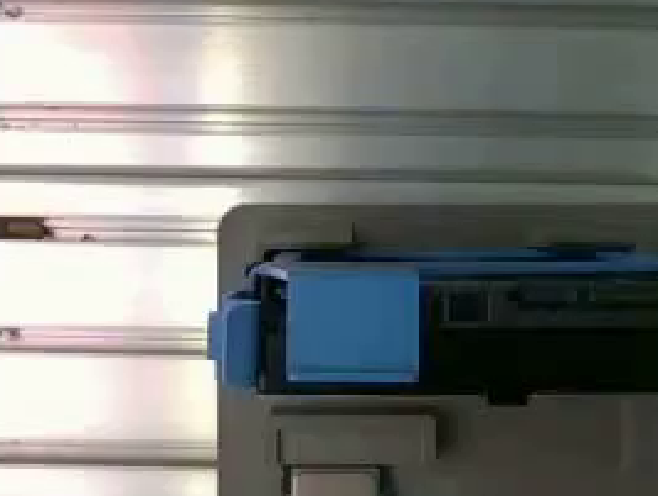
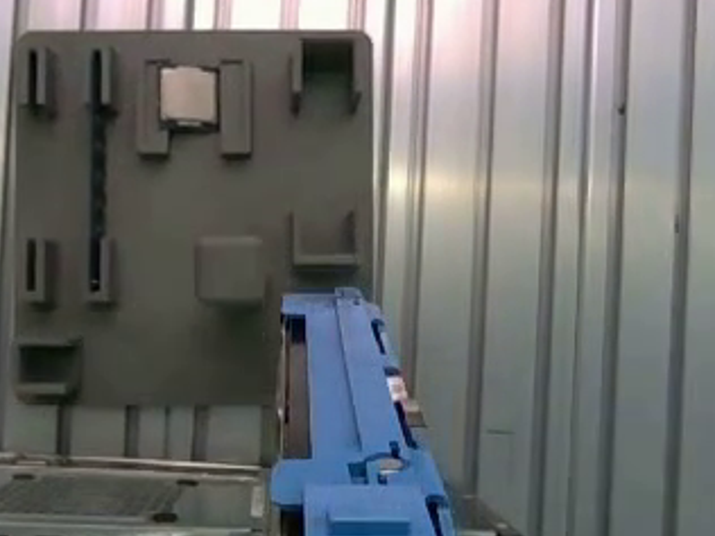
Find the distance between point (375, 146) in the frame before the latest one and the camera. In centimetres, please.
around 35 centimetres
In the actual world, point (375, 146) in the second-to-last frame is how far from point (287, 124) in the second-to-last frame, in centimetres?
around 3 centimetres
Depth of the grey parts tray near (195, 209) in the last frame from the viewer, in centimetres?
around 52 centimetres
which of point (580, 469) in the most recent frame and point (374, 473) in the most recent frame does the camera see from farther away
point (580, 469) in the most recent frame
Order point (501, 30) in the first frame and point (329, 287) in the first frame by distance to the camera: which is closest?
point (329, 287) in the first frame
